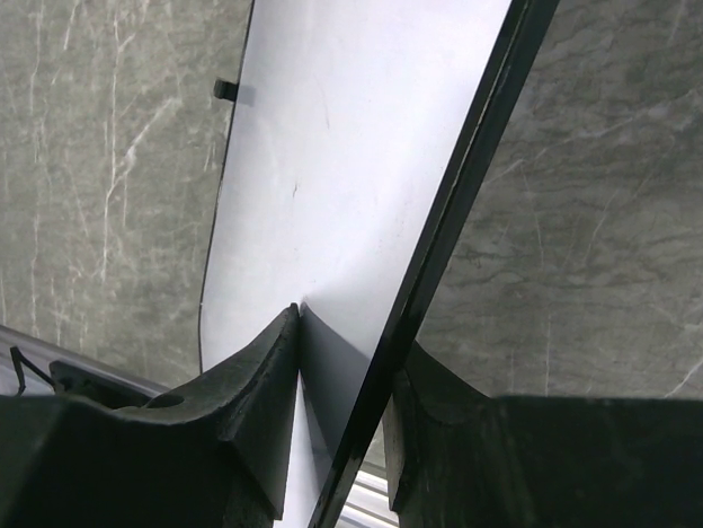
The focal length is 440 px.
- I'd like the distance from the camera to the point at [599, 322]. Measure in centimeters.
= 27.2
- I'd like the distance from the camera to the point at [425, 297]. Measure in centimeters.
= 9.6
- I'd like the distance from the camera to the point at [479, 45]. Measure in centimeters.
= 7.9
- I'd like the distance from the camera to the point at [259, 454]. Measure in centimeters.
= 7.9
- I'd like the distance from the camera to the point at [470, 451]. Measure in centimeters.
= 3.5
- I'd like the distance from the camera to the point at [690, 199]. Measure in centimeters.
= 23.4
